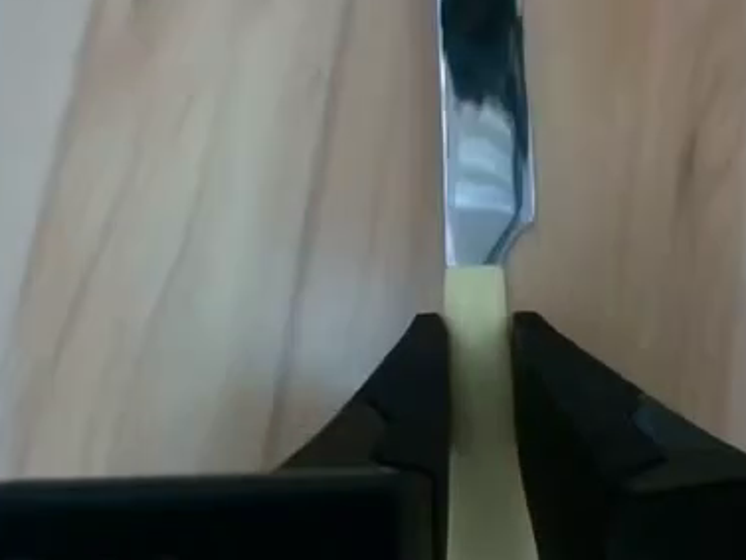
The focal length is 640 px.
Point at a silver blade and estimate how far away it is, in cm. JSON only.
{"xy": [487, 147], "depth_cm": 10.0}
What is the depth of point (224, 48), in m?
0.109
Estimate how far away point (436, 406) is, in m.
0.073
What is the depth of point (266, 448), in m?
0.100
